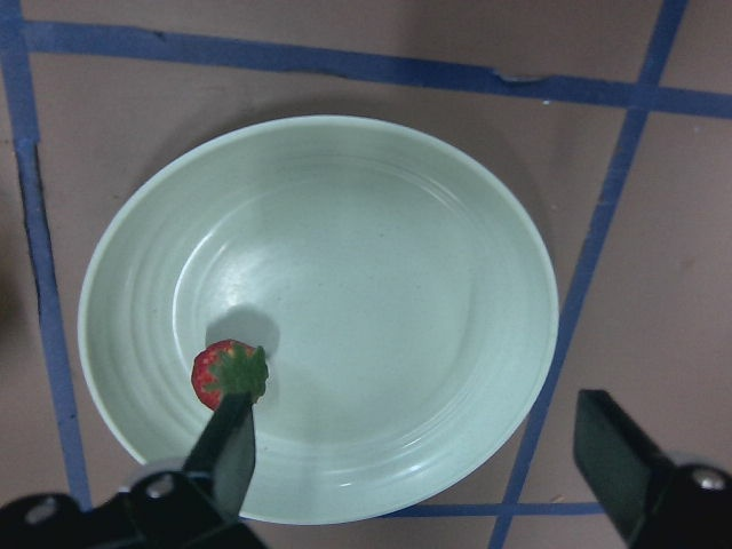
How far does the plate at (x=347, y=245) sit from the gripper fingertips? 8.5 cm
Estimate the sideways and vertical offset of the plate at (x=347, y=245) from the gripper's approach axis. left by 2.5 cm, up by 3.6 cm
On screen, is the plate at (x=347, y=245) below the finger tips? no
